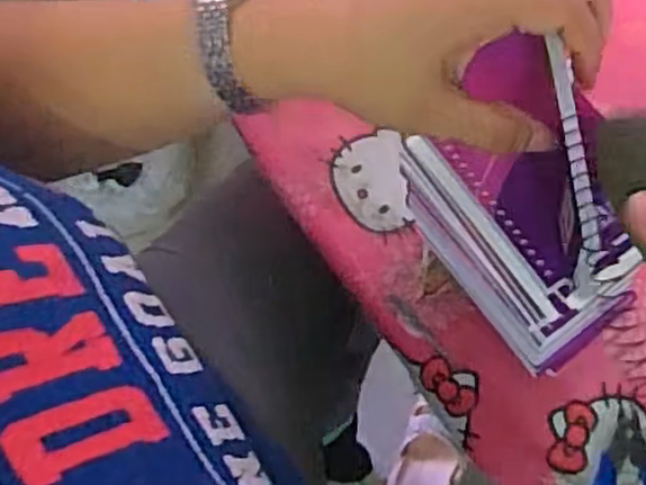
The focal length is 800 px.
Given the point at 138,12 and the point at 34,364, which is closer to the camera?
the point at 34,364

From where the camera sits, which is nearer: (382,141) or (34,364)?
(34,364)

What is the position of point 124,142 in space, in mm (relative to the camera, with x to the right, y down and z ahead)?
(-91, -48, 403)

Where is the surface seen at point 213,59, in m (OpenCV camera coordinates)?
(-0.045, -0.079, 0.355)

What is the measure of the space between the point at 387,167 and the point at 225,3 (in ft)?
0.862

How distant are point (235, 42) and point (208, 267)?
32.3 centimetres

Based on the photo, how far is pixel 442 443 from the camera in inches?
44.99

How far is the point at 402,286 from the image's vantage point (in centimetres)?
55.6

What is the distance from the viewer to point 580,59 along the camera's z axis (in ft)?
1.048

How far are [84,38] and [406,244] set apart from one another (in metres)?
0.266

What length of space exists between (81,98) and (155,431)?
0.173m

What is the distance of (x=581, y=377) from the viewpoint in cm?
51.4

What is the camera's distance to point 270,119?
61.9 centimetres

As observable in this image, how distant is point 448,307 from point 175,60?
0.259 meters

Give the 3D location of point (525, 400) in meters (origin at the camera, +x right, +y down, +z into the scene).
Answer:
(0.133, 0.103, 0.513)

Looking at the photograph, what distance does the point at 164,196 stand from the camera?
2.160 feet

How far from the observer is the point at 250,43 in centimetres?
34.7

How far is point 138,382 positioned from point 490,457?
283 millimetres

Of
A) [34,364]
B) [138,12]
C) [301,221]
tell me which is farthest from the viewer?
[301,221]

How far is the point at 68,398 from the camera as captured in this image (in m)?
0.281

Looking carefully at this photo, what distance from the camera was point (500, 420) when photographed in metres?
0.515

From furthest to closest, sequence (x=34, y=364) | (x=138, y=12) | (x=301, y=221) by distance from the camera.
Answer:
(x=301, y=221), (x=138, y=12), (x=34, y=364)
